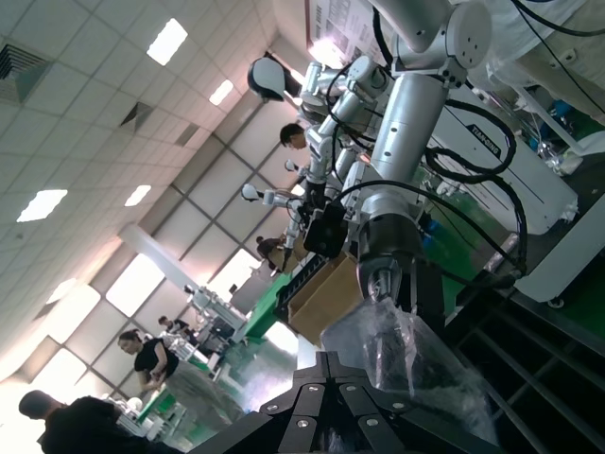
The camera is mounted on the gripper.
How far is the spot at x=514, y=308 from where the picture was taken?

around 0.47 meters

Verify: the spot at x=114, y=132 has smaller depth from the camera than the spot at x=536, y=427.

no

How much larger is the depth of the spot at x=238, y=301 than that of the spot at x=527, y=174?

around 5.37 meters

Does the spot at x=269, y=115 fall at a range of less than 10 meters from the camera?

yes

